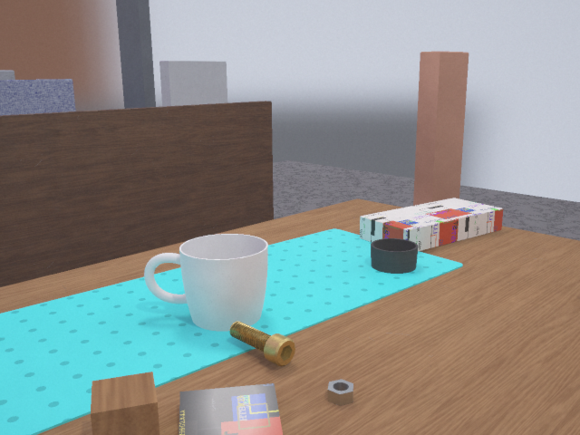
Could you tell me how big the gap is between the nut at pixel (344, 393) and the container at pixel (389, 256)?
27.7 cm
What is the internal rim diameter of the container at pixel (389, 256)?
5.4 cm
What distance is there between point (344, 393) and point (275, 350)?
7.4 cm
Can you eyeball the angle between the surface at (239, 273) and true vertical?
2°
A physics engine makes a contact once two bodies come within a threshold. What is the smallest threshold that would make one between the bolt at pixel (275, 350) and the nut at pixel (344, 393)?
5.2 cm
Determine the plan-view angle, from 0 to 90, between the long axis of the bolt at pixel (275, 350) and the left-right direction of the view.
45°
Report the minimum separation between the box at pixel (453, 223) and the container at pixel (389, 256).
2.3 cm
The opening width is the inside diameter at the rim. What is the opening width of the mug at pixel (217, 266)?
8.5 cm
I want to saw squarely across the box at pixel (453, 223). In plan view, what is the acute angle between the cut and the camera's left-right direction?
56°
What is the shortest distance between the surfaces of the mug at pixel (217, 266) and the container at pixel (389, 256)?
17.8 cm
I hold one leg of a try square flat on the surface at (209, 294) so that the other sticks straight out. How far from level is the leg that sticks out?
6°
